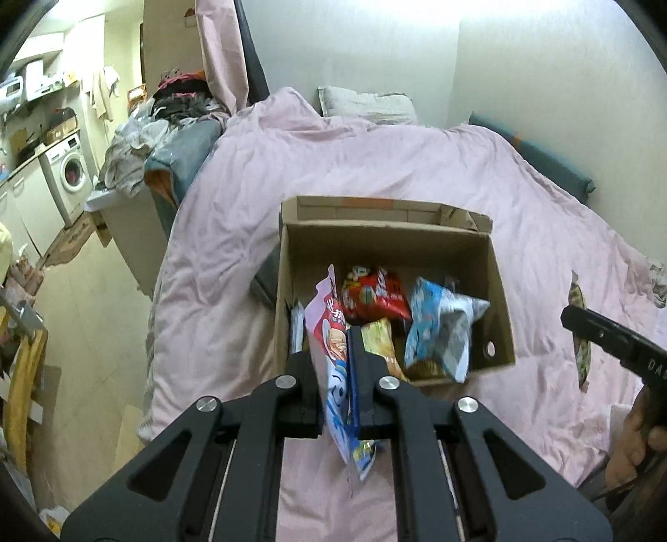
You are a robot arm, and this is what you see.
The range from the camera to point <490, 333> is 30.1 centimetres.
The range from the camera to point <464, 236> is 31.9 centimetres.
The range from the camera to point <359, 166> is 80.4 centimetres.
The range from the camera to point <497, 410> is 27.0 centimetres.
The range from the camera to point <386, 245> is 34.4 centimetres.
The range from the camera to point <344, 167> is 80.1 centimetres.
